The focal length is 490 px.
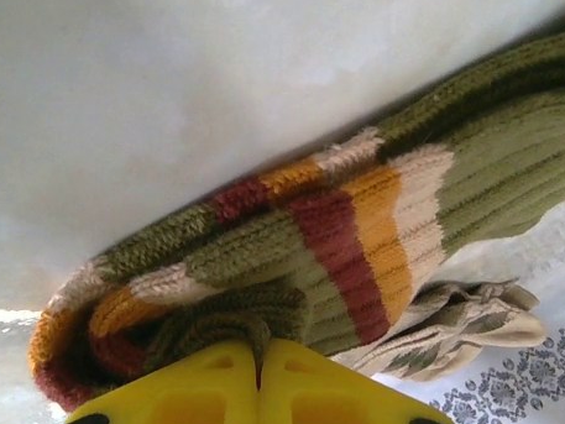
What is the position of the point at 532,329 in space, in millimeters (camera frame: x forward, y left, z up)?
(328, -162, -76)

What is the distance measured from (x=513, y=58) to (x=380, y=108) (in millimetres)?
24

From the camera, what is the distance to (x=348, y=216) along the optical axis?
0.287ft

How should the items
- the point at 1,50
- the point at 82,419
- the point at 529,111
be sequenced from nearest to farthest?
the point at 1,50 < the point at 82,419 < the point at 529,111

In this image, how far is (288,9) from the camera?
55 mm

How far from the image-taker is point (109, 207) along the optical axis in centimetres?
6.9

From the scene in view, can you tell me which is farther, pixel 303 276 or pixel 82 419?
pixel 303 276

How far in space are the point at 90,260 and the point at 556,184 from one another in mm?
112

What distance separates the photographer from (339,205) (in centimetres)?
8.3

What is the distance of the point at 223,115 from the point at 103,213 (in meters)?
0.023

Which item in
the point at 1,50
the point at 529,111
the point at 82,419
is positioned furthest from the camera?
the point at 529,111

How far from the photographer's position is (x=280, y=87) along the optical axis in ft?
0.213

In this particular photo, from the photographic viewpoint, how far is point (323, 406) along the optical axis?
7.4 cm

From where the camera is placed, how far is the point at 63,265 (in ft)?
0.249

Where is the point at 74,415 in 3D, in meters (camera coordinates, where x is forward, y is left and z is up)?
(0.064, 0.027, -0.027)

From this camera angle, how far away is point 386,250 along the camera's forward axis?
107 millimetres

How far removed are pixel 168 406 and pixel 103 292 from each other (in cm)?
2.2

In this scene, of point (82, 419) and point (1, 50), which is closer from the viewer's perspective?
point (1, 50)

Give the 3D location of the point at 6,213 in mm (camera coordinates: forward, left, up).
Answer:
(60, 35, 0)

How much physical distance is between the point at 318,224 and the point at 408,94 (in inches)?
1.05

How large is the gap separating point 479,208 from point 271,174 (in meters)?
0.059

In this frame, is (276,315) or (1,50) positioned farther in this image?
(276,315)

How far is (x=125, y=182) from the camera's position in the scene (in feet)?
0.217
